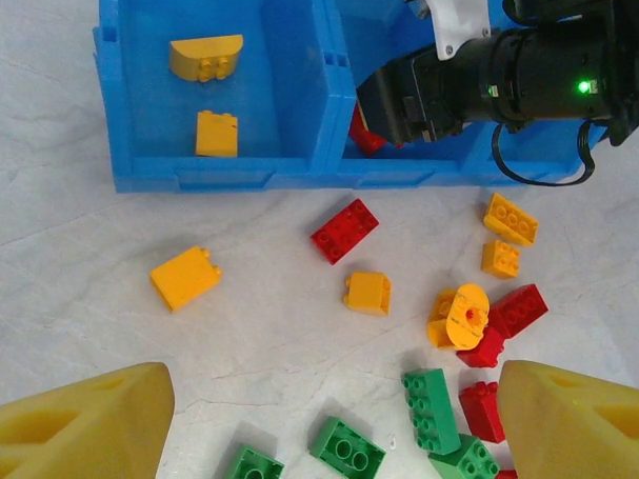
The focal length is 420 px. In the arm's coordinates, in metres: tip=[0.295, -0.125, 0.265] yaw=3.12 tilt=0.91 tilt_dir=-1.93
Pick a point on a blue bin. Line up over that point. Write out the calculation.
Blue bin: at (319, 31)
Spot straight below the gripper: (203, 390)
Offset right in the image ~ 0.044 m
Offset up in the image ~ 0.245 m
Image right, in the arm's axes = (cos(yaw), sin(yaw)) = (cos(3.12), sin(3.12)) = (-1.000, 0.022)
Image up, in the arm's axes = (-sin(yaw), cos(yaw)) = (-0.022, -1.000)
Move = offset right * image right + offset up * image up = 0.044 * (-1.000, 0.022) + 0.245 * (-0.022, -1.000) = (-0.049, -0.244) m
New position = tip + move = (0.295, -0.125) + (-0.049, -0.244) = (0.246, -0.369) m
Distance to move = sqrt((-0.049)**2 + (-0.244)**2) = 0.249 m
Lined up before moving (within 0.02 m)? 0.249 >= 0.02, so no
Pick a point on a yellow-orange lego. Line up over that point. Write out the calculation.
Yellow-orange lego: at (368, 297)
Spot straight below the gripper: (203, 390)
Offset right in the image ~ 0.126 m
Offset up in the image ~ 0.074 m
Image right, in the arm's axes = (cos(yaw), sin(yaw)) = (cos(3.12), sin(3.12)) = (-1.000, 0.022)
Image up, in the arm's axes = (-sin(yaw), cos(yaw)) = (-0.022, -1.000)
Move = offset right * image right + offset up * image up = 0.126 * (-1.000, 0.022) + 0.074 * (-0.022, -1.000) = (-0.128, -0.071) m
New position = tip + move = (0.295, -0.125) + (-0.128, -0.071) = (0.167, -0.196) m
Distance to move = sqrt((-0.128)**2 + (-0.071)**2) = 0.146 m
Lined up before moving (within 0.02 m)? 0.146 >= 0.02, so no
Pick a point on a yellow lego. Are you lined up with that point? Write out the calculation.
Yellow lego: at (185, 276)
Spot straight below the gripper: (203, 390)
Offset right in the image ~ -0.023 m
Offset up in the image ~ 0.077 m
Image right, in the arm's axes = (cos(yaw), sin(yaw)) = (cos(3.12), sin(3.12)) = (-1.000, 0.022)
Image up, in the arm's axes = (-sin(yaw), cos(yaw)) = (-0.022, -1.000)
Move = offset right * image right + offset up * image up = -0.023 * (-1.000, 0.022) + 0.077 * (-0.022, -1.000) = (0.021, -0.078) m
New position = tip + move = (0.295, -0.125) + (0.021, -0.078) = (0.316, -0.203) m
Distance to move = sqrt(0.021**2 + (-0.078)**2) = 0.081 m
Lined up (within 0.02 m)? 0.081 >= 0.02, so no
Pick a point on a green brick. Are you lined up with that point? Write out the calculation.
Green brick: at (428, 402)
Spot straight below the gripper: (203, 390)
Offset right in the image ~ 0.176 m
Offset up in the image ~ -0.010 m
Image right, in the arm's axes = (cos(yaw), sin(yaw)) = (cos(3.12), sin(3.12)) = (-1.000, 0.022)
Image up, in the arm's axes = (-sin(yaw), cos(yaw)) = (-0.022, -1.000)
Move = offset right * image right + offset up * image up = 0.176 * (-1.000, 0.022) + (-0.010) * (-0.022, -1.000) = (-0.176, 0.014) m
New position = tip + move = (0.295, -0.125) + (-0.176, 0.014) = (0.119, -0.111) m
Distance to move = sqrt((-0.176)**2 + 0.014**2) = 0.177 m
Lined up (within 0.02 m)? 0.177 >= 0.02, so no
